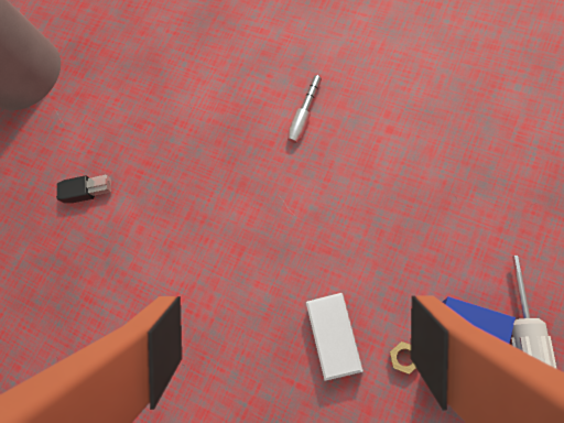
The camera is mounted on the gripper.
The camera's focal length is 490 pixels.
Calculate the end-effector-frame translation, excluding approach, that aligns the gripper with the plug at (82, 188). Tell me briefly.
Adjust 15.4 cm left and 3.4 cm up.
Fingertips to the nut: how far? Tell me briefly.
approx 15.7 cm
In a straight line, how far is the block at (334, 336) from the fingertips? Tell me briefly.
14.5 cm from the fingertips.
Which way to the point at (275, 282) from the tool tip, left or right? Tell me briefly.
Left for the point at (275, 282).
